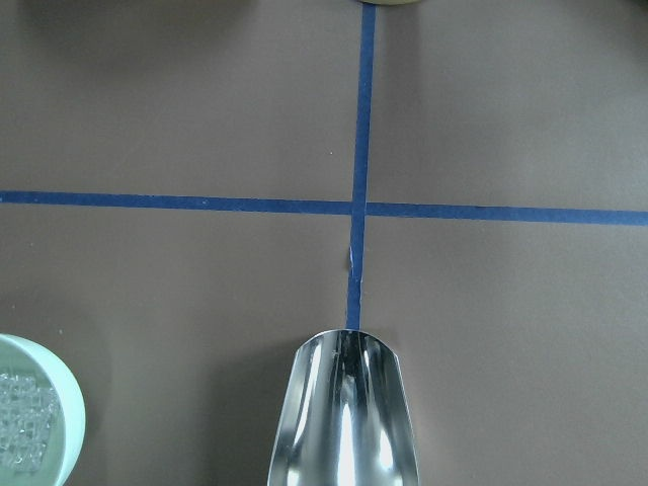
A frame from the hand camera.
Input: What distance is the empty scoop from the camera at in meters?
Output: around 0.319 m
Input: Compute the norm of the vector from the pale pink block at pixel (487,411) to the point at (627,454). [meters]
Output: no pale pink block visible
